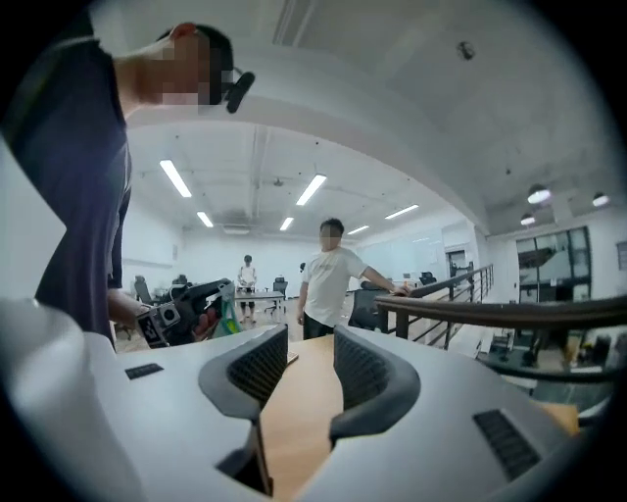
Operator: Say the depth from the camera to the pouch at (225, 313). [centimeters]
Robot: 21.1 centimeters
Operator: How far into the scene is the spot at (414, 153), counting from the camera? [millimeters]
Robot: 1095 millimeters
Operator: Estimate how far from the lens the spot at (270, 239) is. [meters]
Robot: 5.594 meters
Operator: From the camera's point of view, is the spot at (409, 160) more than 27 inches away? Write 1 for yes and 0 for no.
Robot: 1
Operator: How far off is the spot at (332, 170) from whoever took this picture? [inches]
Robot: 129.1 inches
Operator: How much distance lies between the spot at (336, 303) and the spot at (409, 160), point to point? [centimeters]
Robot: 150.0 centimeters
